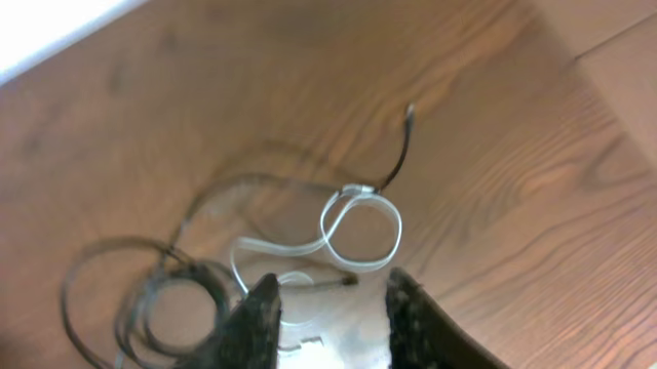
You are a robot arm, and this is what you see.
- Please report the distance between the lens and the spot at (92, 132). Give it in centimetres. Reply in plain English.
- Depth: 44.1 cm.
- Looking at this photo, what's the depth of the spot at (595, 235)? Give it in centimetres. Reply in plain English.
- The spot at (595, 235) sits about 44.9 cm away.
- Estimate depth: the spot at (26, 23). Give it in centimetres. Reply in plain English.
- That's 39.9 cm.
